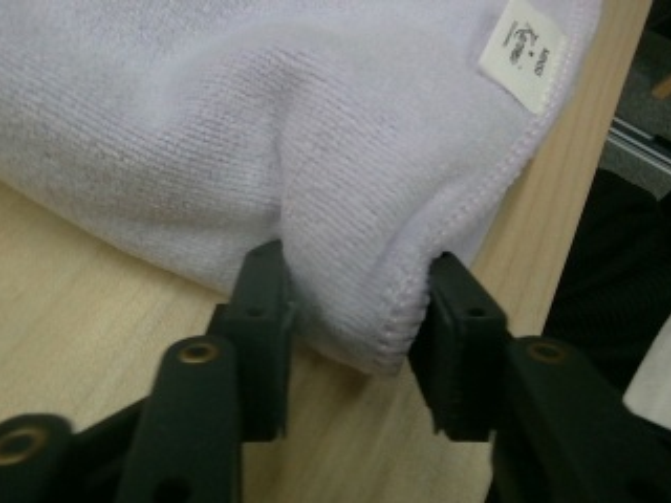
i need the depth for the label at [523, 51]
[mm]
roughly 129 millimetres

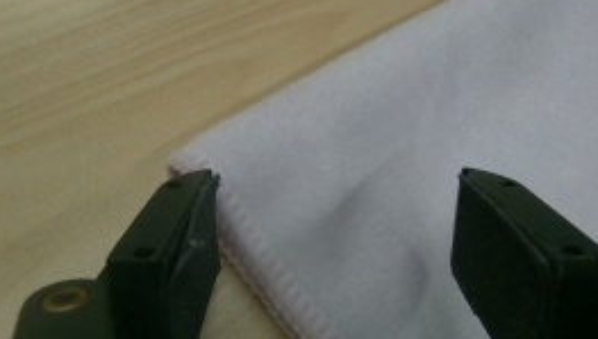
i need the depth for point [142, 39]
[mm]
roughly 139 millimetres

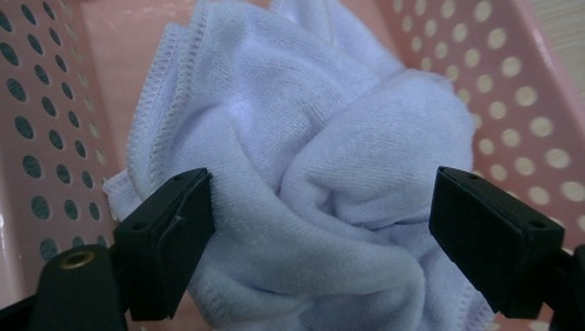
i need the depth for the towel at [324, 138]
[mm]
roughly 141 millimetres

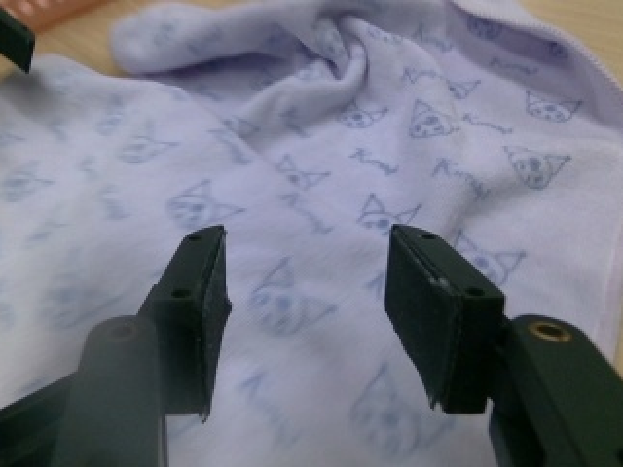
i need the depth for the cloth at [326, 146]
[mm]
roughly 244 millimetres

